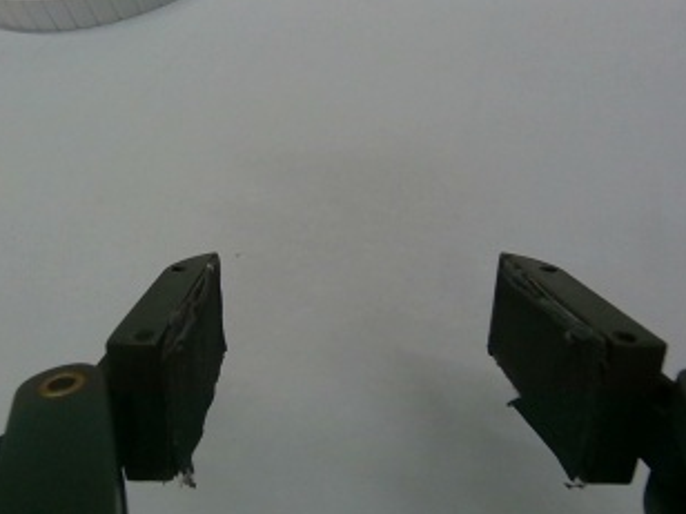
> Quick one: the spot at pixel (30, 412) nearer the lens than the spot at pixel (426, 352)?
Yes
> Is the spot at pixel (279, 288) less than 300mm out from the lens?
Yes
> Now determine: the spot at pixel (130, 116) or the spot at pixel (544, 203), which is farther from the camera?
spot at pixel (130, 116)
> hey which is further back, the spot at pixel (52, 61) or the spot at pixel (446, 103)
spot at pixel (52, 61)
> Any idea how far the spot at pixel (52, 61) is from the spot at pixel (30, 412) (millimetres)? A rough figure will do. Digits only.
208
